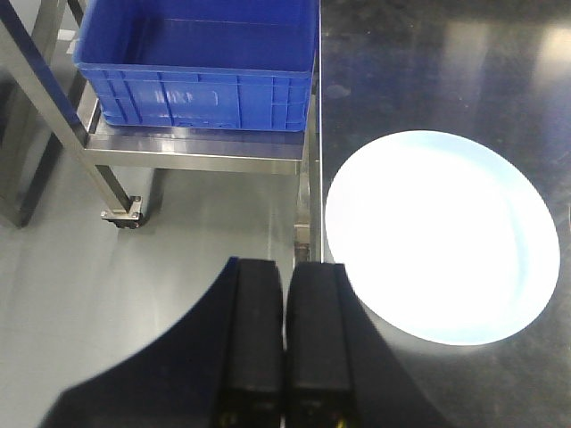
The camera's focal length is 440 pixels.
the spot at pixel (306,352) depth - 8.4 cm
the steel trolley near (196,147) depth value - 88.6 cm
camera range to the table near (429,72) - 45.1 cm
the spot at pixel (423,162) or the spot at pixel (544,42) farther away - the spot at pixel (544,42)
the spot at pixel (117,283) observed depth - 117.7 cm
